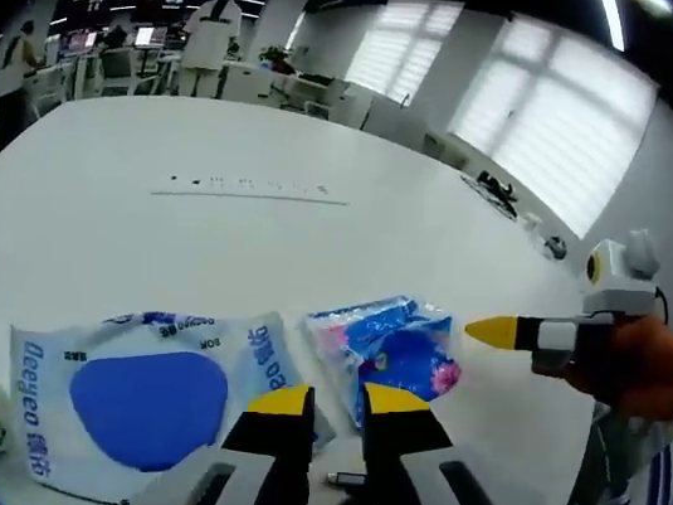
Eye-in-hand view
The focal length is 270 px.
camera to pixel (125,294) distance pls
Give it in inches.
6.4 in.

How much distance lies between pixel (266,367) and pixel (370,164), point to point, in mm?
592 mm.

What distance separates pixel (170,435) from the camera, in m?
0.102 m.

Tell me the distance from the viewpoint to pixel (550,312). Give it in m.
0.481 m.

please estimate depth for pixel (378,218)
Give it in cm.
42.7 cm.

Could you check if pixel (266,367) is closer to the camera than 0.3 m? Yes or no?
Yes.

